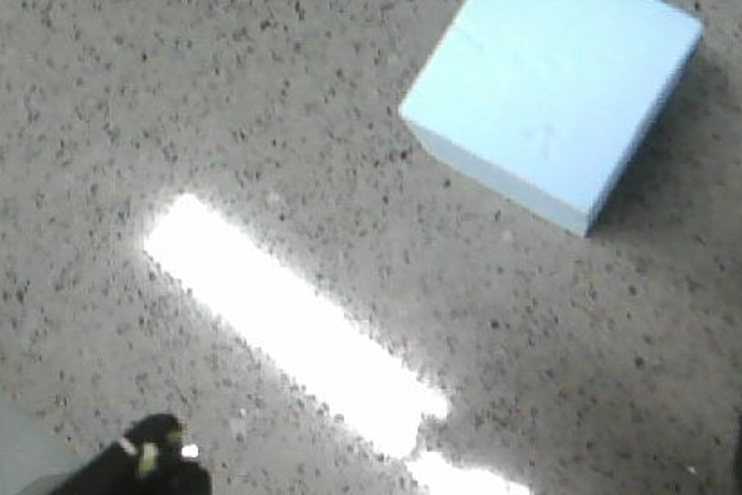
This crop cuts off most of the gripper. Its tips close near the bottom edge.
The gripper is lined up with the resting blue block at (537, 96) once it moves 20 mm right and 22 mm up.
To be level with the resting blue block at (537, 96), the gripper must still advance 131 mm.
